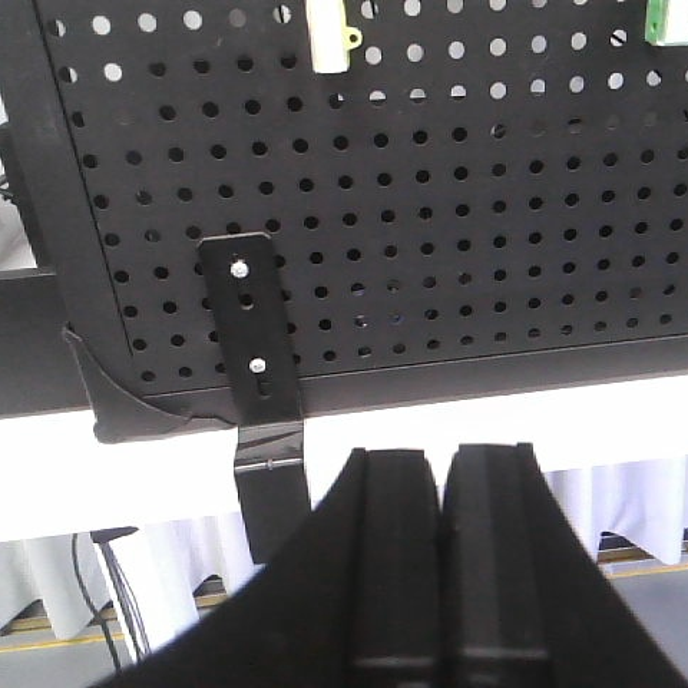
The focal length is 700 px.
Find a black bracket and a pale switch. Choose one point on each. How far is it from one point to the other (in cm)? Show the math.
Black bracket: at (252, 351), depth ≈ 31.2 cm
Pale switch: at (330, 35), depth ≈ 25.2 cm
Difference in the image plane ≈ 12.4 cm
Depth difference = 31.2 - 25.2 = 6.0 cm
Distance = √(difference in the image plane² + depth difference²) = √(12.4² + 6.0²) = 13.8 cm
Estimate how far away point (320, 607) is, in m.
0.07
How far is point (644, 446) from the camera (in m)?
0.33
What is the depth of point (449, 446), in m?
0.32
